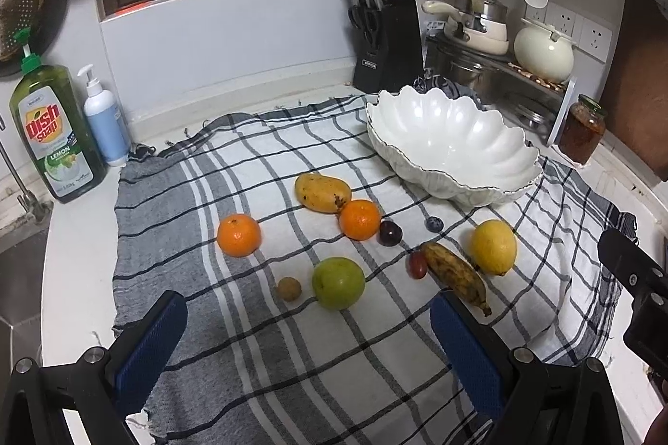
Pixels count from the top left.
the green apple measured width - 5 cm
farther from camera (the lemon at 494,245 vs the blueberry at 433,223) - the blueberry
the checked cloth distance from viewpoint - 21 cm
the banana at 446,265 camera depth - 27 cm
